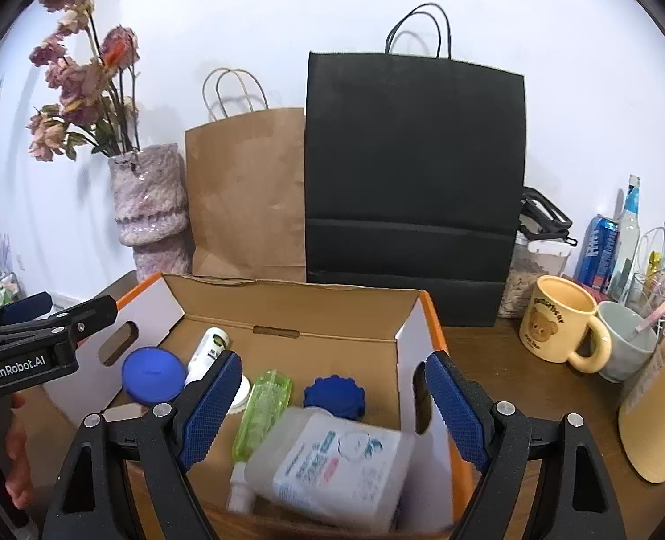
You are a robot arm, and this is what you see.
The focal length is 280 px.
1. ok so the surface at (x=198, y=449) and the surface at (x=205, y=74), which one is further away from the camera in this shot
surface at (x=205, y=74)
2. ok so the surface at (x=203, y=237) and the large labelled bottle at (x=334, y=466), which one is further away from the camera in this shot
surface at (x=203, y=237)
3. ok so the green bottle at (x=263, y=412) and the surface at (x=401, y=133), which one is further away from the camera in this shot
surface at (x=401, y=133)
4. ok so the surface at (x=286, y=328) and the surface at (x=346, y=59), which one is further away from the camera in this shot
surface at (x=286, y=328)
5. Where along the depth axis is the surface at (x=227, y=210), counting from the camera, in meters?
0.362
